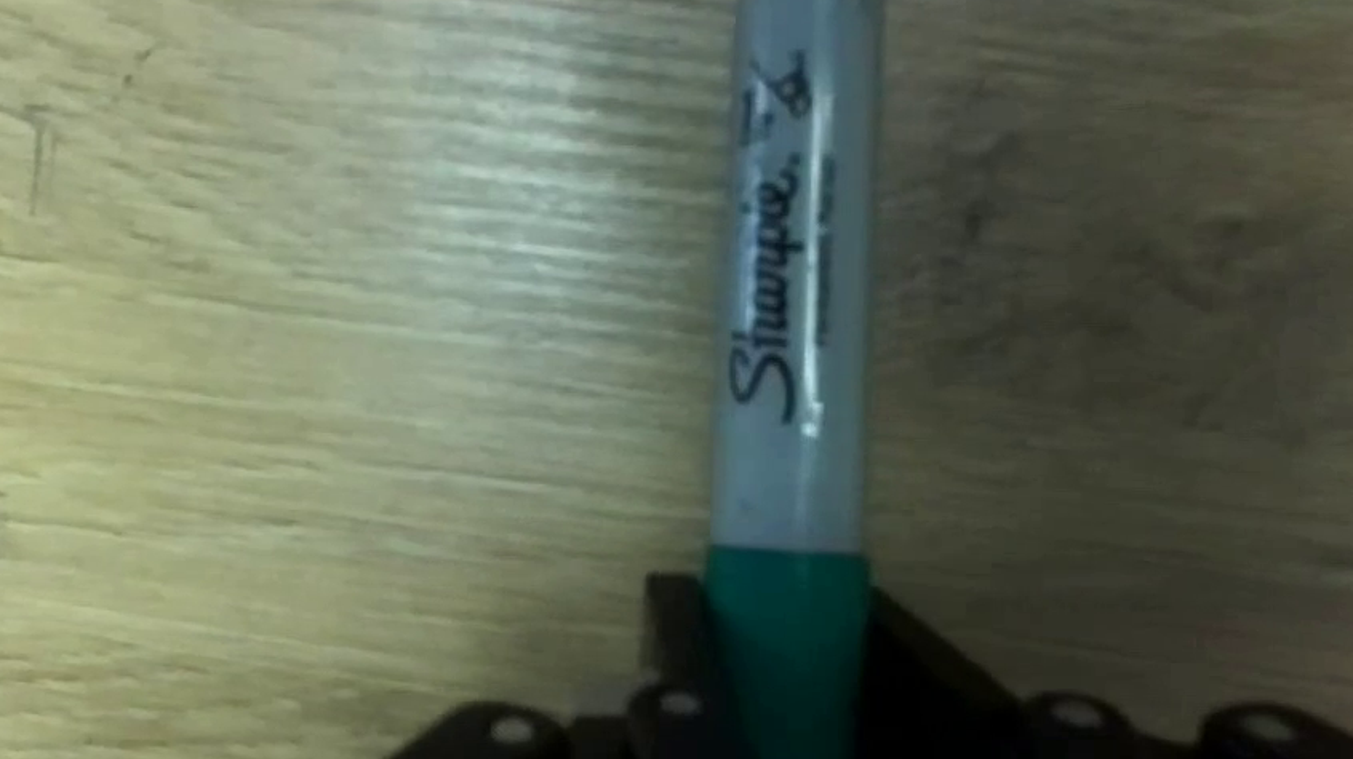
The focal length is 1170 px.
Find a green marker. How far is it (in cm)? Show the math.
Pixel: (790, 577)
Edges: (718, 409), (863, 411)
Size in the image = sqrt((863 - 718)**2 + (411 - 409)**2) = 145 px
True size ~ 1.8 cm
Distance from the camera = focal length * true size / size in the image = 1170 * 1.8 / 145 = 14.5 cm
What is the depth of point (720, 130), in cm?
17.1
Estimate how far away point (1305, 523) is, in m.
0.170
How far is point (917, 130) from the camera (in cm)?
16.9
